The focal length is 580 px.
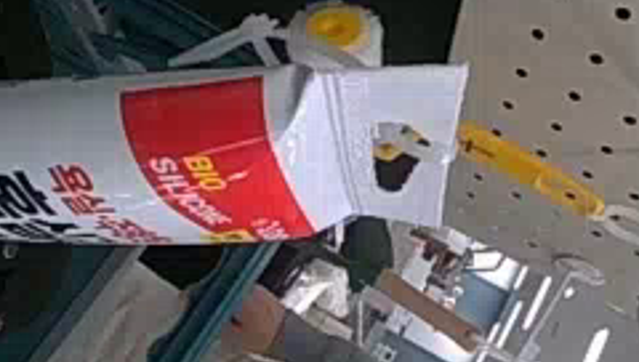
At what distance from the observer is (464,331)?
0.41 meters

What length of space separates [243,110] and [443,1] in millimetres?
263

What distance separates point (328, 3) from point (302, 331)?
516 millimetres

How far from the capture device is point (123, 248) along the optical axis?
335 mm

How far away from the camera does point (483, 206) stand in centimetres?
43.0

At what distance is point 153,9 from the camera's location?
0.678 ft

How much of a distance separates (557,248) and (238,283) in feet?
1.05

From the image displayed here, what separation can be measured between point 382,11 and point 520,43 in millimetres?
91

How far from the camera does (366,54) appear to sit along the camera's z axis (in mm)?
256

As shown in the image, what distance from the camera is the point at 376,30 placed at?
0.26m

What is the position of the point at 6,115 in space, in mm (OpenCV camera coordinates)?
(-44, -9, 83)

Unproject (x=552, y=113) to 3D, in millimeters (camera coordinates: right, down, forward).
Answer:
(126, -37, 308)

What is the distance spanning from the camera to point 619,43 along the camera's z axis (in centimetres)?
25.0

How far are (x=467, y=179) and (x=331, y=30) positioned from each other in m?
0.20

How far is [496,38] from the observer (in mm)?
288

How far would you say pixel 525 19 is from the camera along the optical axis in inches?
10.60

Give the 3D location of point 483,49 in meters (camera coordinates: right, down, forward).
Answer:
(0.085, -0.068, 0.299)
